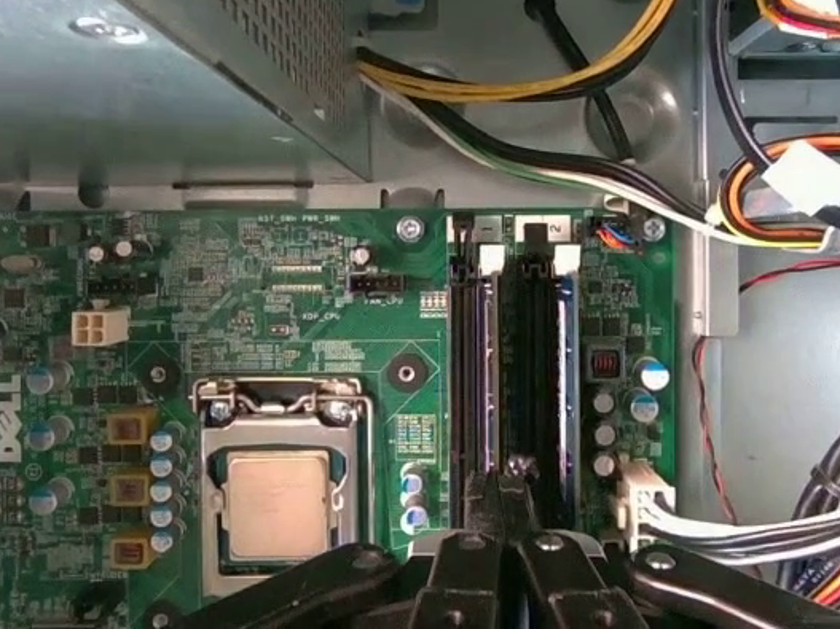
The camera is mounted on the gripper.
Input: Does the processor socket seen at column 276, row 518 measure less than 1 cm in width?
Output: no
Input: The motherboard seen at column 201, row 398 won't move. To reach it, does the processor socket go up or down in the image?
Output: up
Input: In which direction, left or right, would the processor socket need to slide to be horizontally centred in this wrist-camera image?
Output: right
